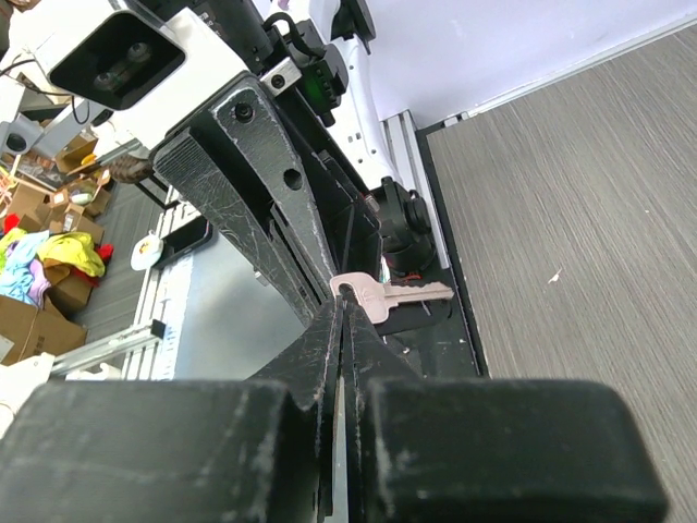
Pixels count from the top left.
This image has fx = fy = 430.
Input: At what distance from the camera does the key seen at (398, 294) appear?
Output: I'd estimate 19.4 centimetres.
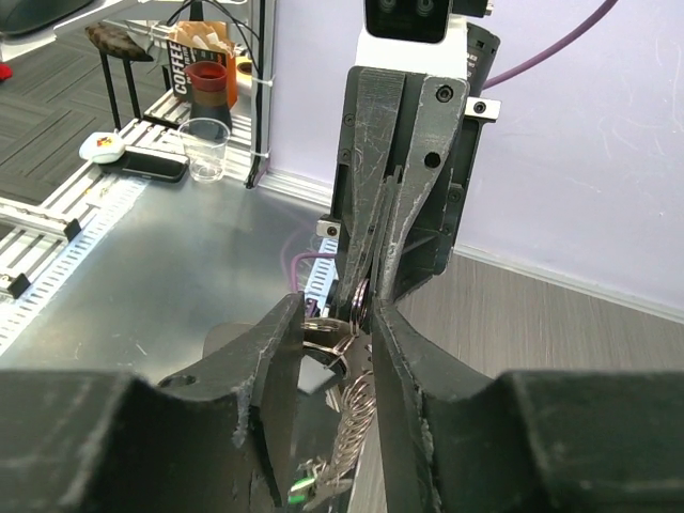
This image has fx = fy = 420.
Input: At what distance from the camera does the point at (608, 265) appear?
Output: I'd estimate 81.1 centimetres.
